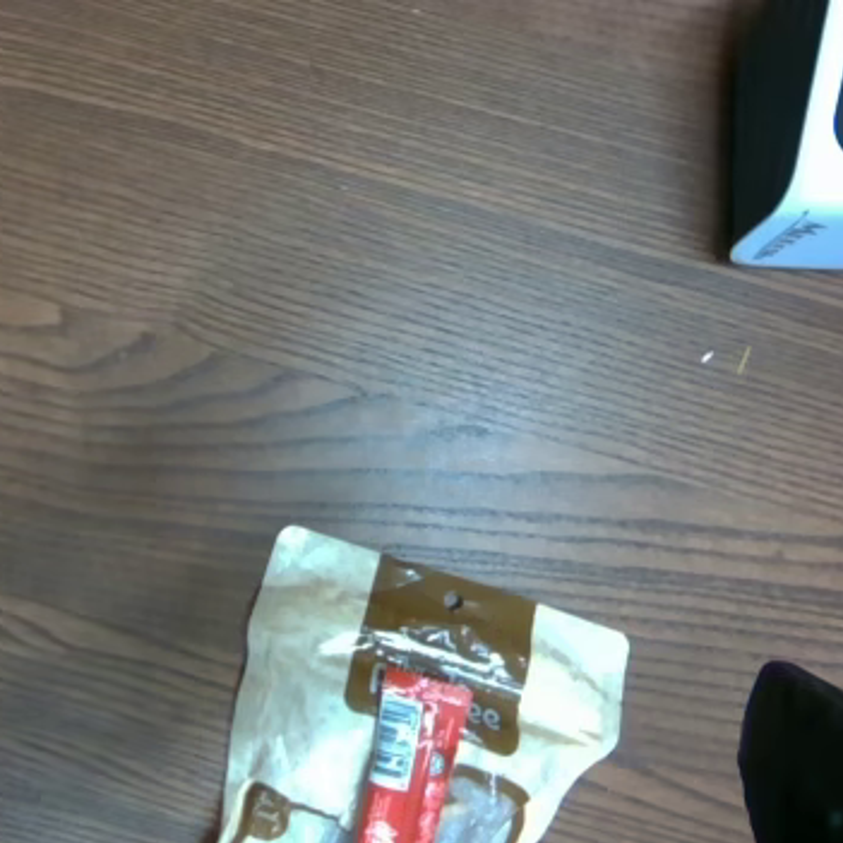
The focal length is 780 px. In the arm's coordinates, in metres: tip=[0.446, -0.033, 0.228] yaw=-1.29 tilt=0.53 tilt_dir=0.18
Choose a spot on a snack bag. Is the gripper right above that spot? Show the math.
Snack bag: pixel (361, 613)
Spot straight below the gripper: (280, 554)
Error right in the picture ≈ 0.033 m
Error up in the picture ≈ -0.023 m
Picture right, in the arm's axes = (cos(yaw), sin(yaw)) = (cos(-1.29), sin(-1.29)) = (0.277, -0.961)
Picture up, in the arm's axes = (-sin(yaw), cos(yaw)) = (0.961, 0.277)
Move = error right · picture right + error up · picture up = 0.033 · (0.277, -0.961) + (-0.023) · (0.961, 0.277) = (-0.013, -0.038) m
Target = tip + move = (0.446, -0.033) + (-0.013, -0.038) = (0.433, -0.071) m
Length of the move = √((-0.013)² + (-0.038)²) = 0.040 m
Lined up (within 0.02 m)? 0.040 ≥ 0.02, so no
